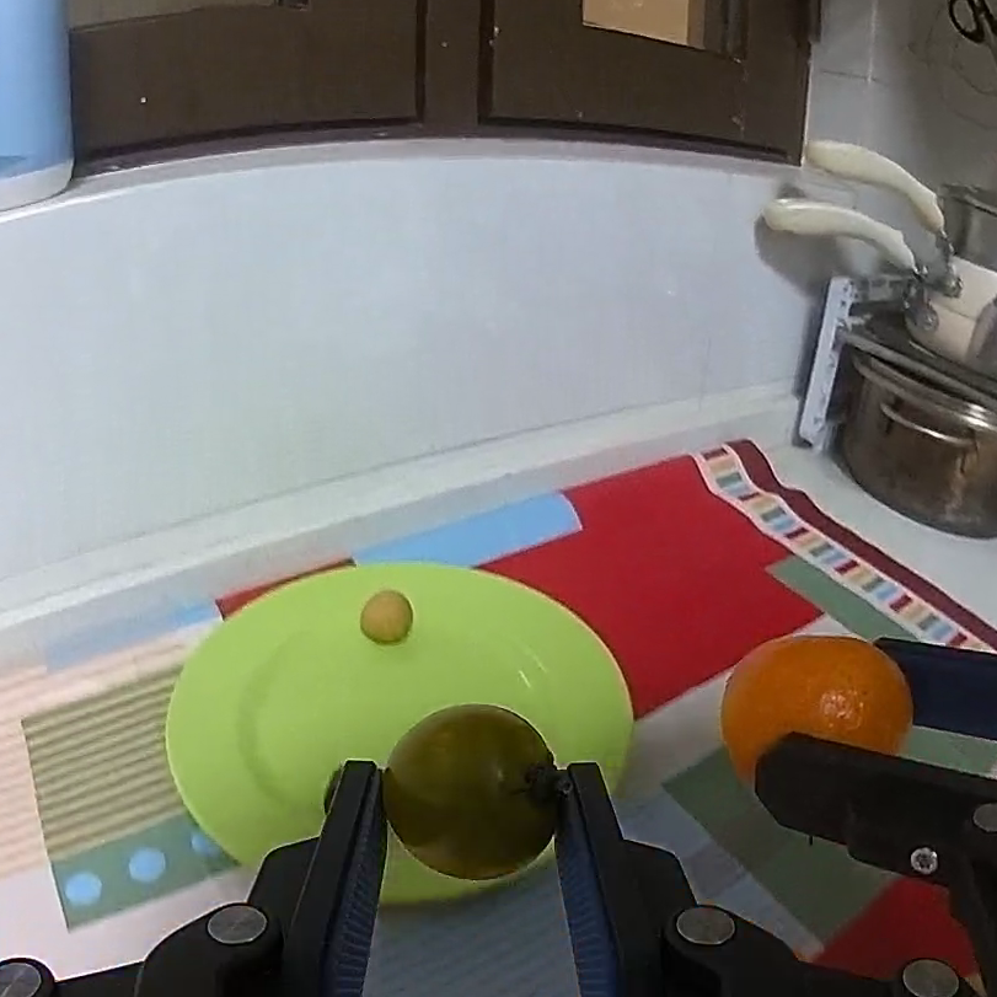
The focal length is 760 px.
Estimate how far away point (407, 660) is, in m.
0.393
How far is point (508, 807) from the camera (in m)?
0.108
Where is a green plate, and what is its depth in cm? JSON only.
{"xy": [283, 692], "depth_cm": 36.8}
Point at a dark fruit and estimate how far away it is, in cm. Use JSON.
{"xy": [475, 781], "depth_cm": 10.7}
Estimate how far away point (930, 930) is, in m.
0.261
